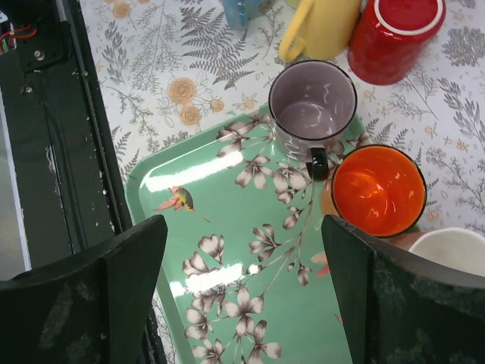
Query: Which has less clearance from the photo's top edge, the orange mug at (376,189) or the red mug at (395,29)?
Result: the red mug
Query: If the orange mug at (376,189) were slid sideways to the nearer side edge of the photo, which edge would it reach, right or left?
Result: right
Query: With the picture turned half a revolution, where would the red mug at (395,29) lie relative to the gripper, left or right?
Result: left
